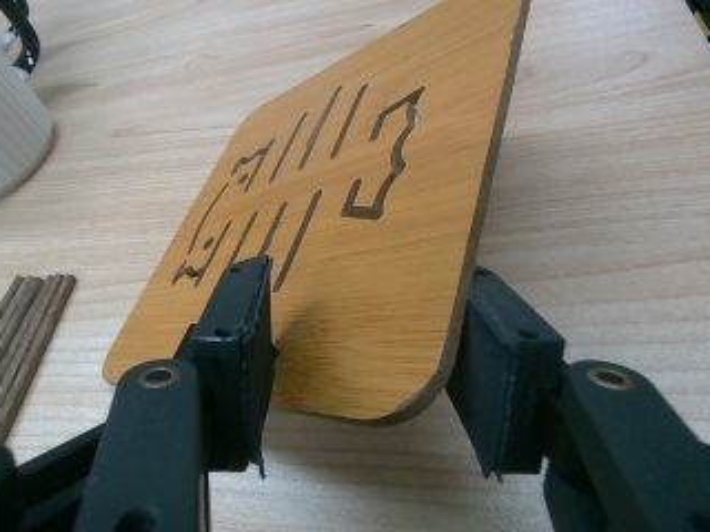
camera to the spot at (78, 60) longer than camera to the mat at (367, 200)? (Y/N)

Y

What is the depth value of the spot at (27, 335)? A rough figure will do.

The depth is 183 mm.

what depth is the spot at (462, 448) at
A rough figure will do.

Maybe 133 mm.

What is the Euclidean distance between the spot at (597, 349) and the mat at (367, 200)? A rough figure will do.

83 mm

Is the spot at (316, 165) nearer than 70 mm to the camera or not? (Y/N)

N

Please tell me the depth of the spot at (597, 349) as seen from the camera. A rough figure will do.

It's about 142 mm away.

